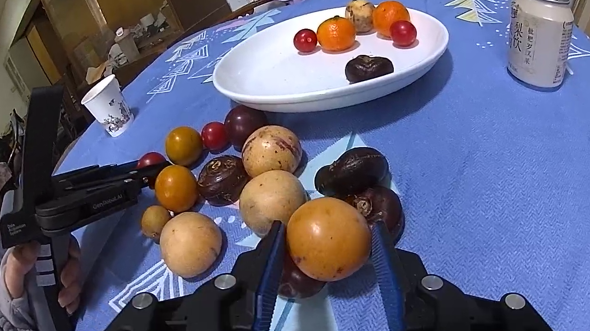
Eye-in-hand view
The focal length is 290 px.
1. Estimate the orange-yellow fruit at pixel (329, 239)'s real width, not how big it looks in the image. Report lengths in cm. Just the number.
3.5
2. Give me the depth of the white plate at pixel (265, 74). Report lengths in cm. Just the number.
31.9
